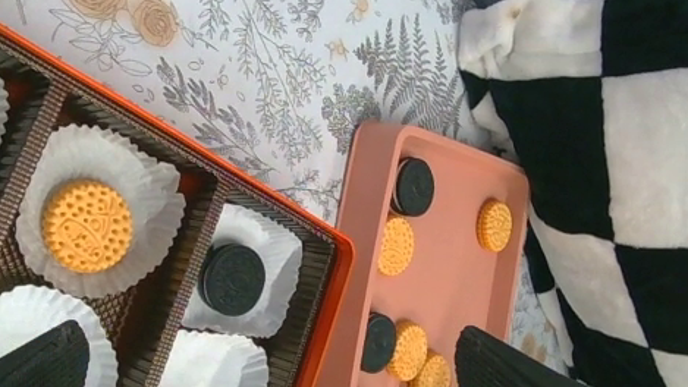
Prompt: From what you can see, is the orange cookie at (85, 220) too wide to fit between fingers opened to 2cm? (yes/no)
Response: yes

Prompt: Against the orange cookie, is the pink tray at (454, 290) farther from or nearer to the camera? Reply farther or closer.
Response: farther

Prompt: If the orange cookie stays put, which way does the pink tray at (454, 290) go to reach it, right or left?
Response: left

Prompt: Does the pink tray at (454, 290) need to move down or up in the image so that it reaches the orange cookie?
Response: up

